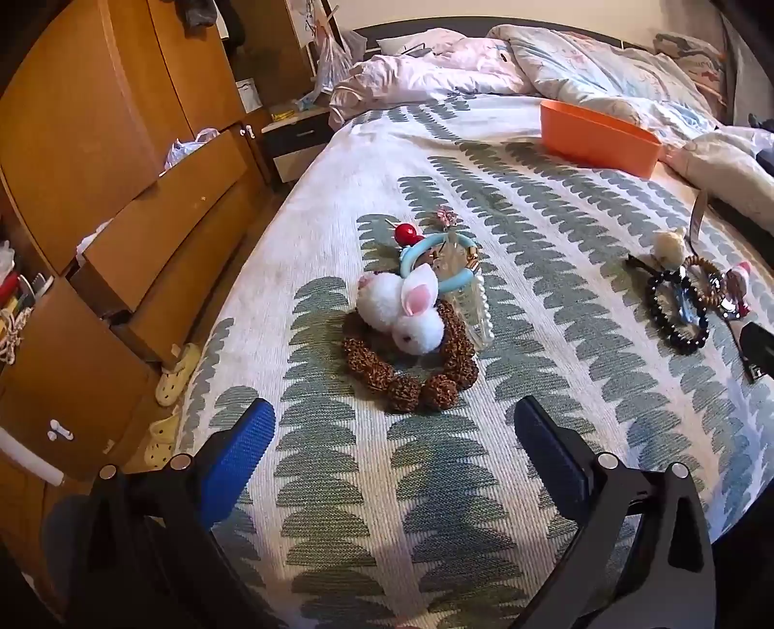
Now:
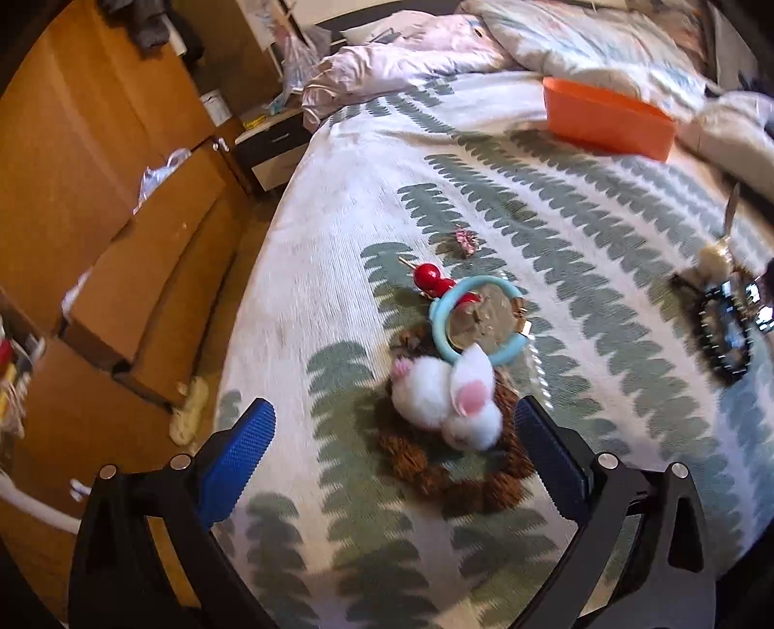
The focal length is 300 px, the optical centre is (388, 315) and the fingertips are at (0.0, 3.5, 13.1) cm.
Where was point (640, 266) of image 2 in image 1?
[597, 248]
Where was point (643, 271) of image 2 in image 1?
[599, 252]
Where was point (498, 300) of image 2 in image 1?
[457, 248]
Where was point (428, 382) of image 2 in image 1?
[385, 287]
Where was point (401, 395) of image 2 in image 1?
[363, 294]
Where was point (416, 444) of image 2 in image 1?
[372, 349]
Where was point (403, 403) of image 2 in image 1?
[363, 301]
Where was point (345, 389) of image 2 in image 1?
[323, 310]
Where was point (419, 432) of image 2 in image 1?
[375, 335]
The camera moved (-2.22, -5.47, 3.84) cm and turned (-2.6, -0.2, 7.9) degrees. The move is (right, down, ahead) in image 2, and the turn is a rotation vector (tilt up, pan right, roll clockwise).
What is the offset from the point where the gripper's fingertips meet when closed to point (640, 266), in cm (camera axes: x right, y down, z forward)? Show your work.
Match in image 1: (597, 248)
Lens distortion: too large to triangulate
Depth by eye ≈ 17.0 cm
Right of the camera ≈ 19.7 cm
Down from the camera ≈ -3.8 cm
From the fingertips = (right, down, depth) − fingertips = (19.7, -3.8, 17.0) − (0.0, 3.5, 13.1) = (19.7, -7.3, 3.9) cm
Between the fingers? no
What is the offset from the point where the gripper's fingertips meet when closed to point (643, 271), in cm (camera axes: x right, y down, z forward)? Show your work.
Match in image 1: (599, 252)
Lens distortion: too large to triangulate
Depth by eye ≈ 16.6 cm
Right of the camera ≈ 19.6 cm
Down from the camera ≈ -3.4 cm
From the fingertips = (right, down, depth) − fingertips = (19.6, -3.4, 16.6) − (0.0, 3.5, 13.1) = (19.6, -6.9, 3.5) cm
Between the fingers? no
